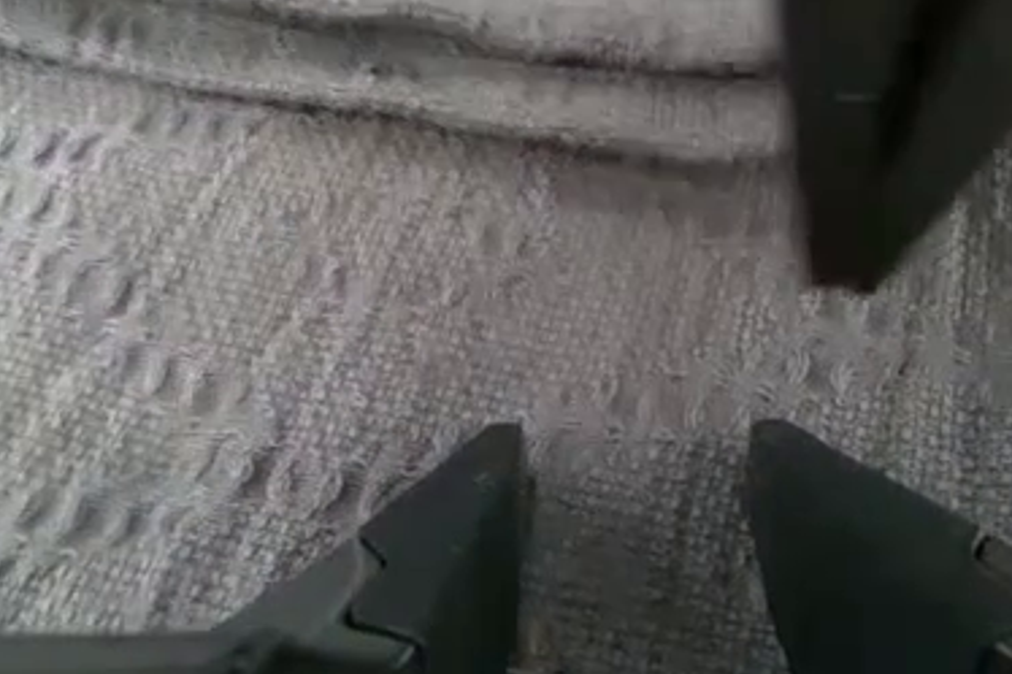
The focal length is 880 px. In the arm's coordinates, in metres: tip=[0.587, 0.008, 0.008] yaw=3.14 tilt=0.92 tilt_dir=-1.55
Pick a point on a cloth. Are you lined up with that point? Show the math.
Cloth: at (231, 180)
Going straight down, the gripper lands at: (647, 479)
Error right in the image ≈ -0.062 m
Error up in the image ≈ 0.048 m
Image right, in the arm's axes = (cos(yaw), sin(yaw)) = (cos(3.14), sin(3.14)) = (-1.000, 0.002)
Image up, in the arm's axes = (-sin(yaw), cos(yaw)) = (-0.002, -1.000)
Move = error right × image right + error up × image up = -0.062 × (-1.000, 0.002) + 0.048 × (-0.002, -1.000) = (0.062, -0.048) m
Goal = tip + move = (0.587, 0.008) + (0.062, -0.048) = (0.649, -0.040) m
Distance to move = √(0.062² + (-0.048)²) = 0.078 m
Lined up (within 0.02 m)? 0.078 ≥ 0.02, so no
